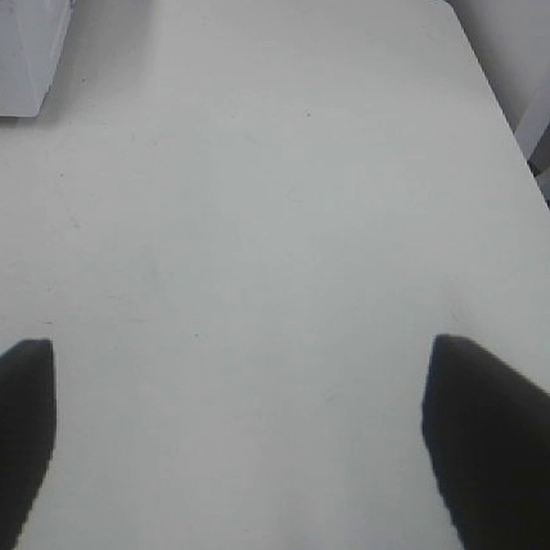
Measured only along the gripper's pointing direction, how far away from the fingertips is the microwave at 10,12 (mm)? It's 369 millimeters.
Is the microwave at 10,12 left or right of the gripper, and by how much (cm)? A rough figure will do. Probably 15 centimeters to the left.
